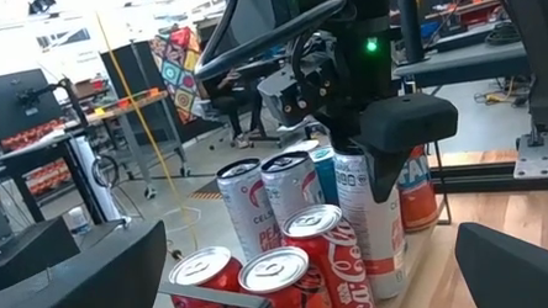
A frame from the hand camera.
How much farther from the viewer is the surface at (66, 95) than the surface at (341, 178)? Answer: Approximately 3.12 meters.
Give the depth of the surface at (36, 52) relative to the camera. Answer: Approximately 4.99 meters.
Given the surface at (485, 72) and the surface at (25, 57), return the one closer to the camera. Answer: The surface at (485, 72).
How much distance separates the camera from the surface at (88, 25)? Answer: Approximately 5.23 meters.
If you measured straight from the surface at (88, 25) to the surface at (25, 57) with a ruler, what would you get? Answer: Approximately 0.86 meters.
